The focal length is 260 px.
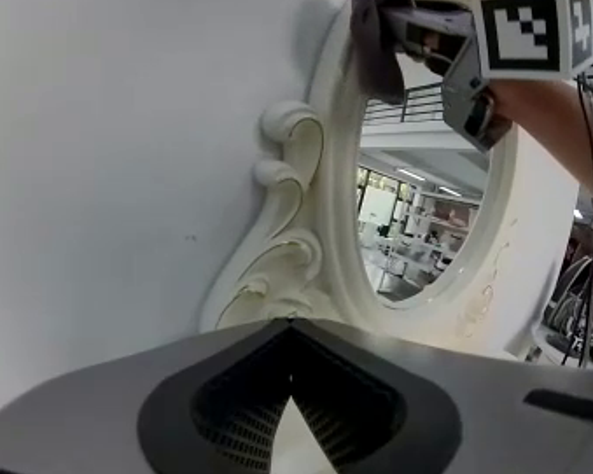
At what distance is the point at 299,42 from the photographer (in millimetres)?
247

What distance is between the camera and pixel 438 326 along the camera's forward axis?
478 mm

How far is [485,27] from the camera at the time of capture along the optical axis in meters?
0.12

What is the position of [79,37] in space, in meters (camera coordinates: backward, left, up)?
(-0.154, 0.199, 0.173)

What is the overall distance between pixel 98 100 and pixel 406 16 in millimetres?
290

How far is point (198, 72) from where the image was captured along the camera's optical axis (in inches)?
8.50

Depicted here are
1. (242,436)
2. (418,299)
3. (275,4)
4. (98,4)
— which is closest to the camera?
(242,436)

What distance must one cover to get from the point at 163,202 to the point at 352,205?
0.646 ft

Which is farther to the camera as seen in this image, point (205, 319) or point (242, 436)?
point (205, 319)

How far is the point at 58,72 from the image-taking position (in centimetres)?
15.8

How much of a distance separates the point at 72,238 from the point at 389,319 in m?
0.41

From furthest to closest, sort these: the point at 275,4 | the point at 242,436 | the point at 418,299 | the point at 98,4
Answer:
the point at 418,299
the point at 275,4
the point at 98,4
the point at 242,436

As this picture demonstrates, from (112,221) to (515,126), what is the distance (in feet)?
2.40

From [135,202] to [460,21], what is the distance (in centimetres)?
32.7

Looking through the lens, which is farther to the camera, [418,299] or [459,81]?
[418,299]

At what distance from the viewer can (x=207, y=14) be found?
0.20 metres

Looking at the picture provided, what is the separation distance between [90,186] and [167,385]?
0.744 ft

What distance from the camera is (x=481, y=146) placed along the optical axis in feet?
0.72

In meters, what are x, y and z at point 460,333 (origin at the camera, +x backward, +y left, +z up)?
(-0.551, -0.373, -0.230)

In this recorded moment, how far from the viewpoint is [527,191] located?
1.745 ft

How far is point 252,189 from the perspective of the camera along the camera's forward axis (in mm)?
280

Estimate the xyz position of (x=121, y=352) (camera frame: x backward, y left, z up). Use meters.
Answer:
(-0.265, 0.197, -0.139)
